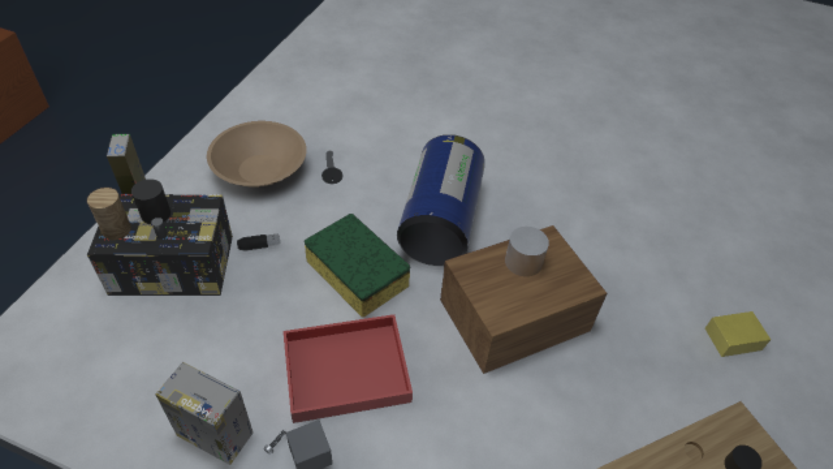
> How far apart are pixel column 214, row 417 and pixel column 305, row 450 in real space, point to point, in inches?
2.8
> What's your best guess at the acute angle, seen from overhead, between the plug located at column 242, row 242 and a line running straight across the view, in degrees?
13
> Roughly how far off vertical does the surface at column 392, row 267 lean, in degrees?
89
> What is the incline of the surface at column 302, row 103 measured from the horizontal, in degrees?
0
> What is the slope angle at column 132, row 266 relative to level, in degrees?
90
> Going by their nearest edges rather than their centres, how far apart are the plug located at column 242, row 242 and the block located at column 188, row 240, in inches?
0.3
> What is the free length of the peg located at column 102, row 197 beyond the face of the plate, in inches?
1.5
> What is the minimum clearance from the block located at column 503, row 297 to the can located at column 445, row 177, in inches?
0.8
